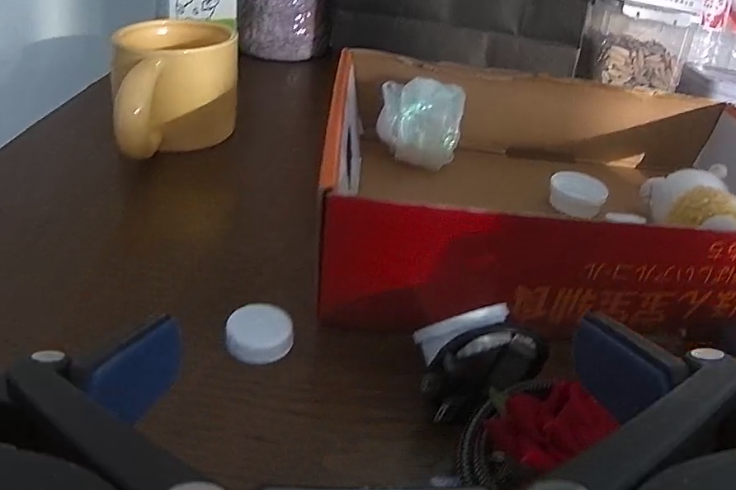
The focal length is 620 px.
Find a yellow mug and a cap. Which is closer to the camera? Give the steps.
Yellow mug: pixel (173, 68), depth ≈ 39.6 cm
Cap: pixel (260, 332), depth ≈ 25.9 cm
Comparison: 25.9 < 39.6
Answer: cap
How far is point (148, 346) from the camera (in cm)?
11.5
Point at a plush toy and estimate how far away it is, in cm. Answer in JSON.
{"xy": [681, 199], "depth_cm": 33.2}
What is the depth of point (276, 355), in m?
0.257
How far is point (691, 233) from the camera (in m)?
0.255
